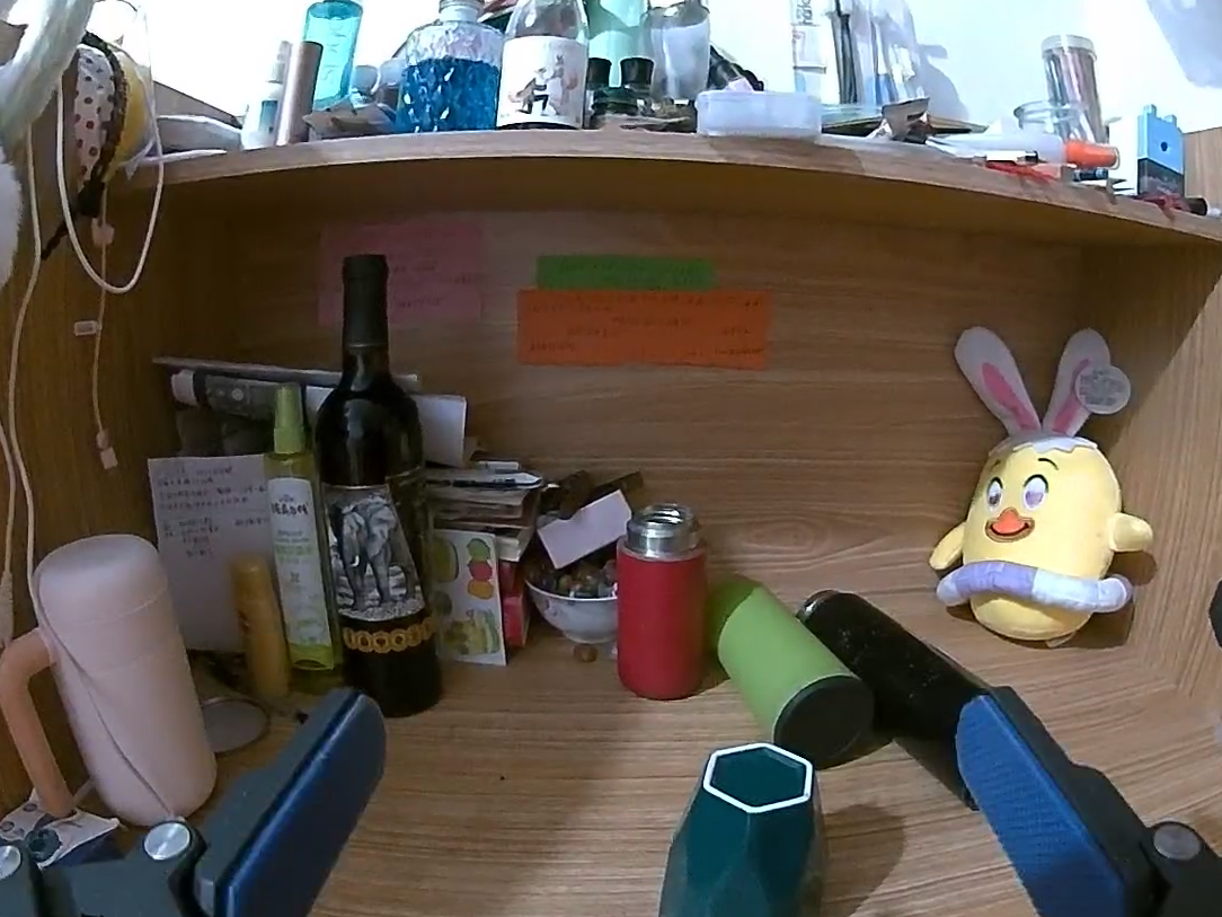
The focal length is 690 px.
> Quick one: is the red flask under 0.1 metres wide?
yes
> Between the dark green faceted cup and the red flask, which is at greater depth? Tell me briefly.
Probably the red flask.
> The green bottle at 300,544 and the yellow plush chick at 1045,523: distance in metres? A rough figure will do. Tell me briefly.
Around 0.55 metres, point to point.
> What's the camera's distance to the wine bottle at 369,432 in metres? A rough figure will do. Tell me briefly.
Roughly 0.38 metres from the viewpoint.
> What's the end-to-end length of the red flask in metres? A rough figure will do. Tell me briefly.
0.13 metres end to end.
